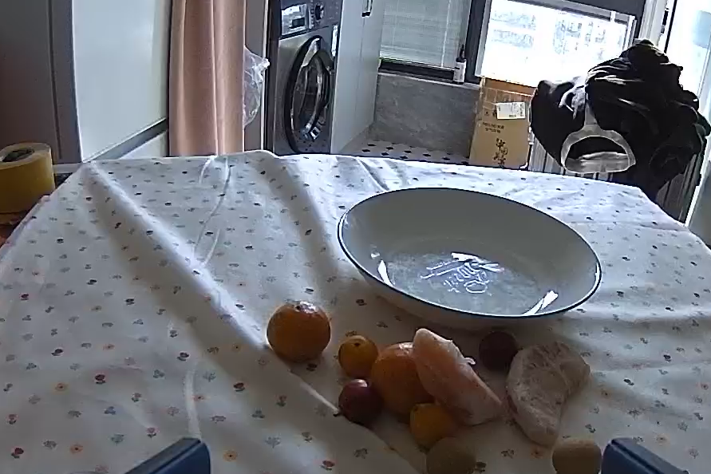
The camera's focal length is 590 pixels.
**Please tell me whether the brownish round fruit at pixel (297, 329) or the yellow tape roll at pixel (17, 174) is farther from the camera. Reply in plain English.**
The yellow tape roll is the farther one.

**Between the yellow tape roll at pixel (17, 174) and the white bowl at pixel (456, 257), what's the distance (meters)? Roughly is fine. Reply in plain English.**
Just about 0.44 m.

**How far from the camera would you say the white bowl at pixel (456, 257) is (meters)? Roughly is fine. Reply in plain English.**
0.50 m, roughly.

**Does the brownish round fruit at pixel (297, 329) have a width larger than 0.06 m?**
no

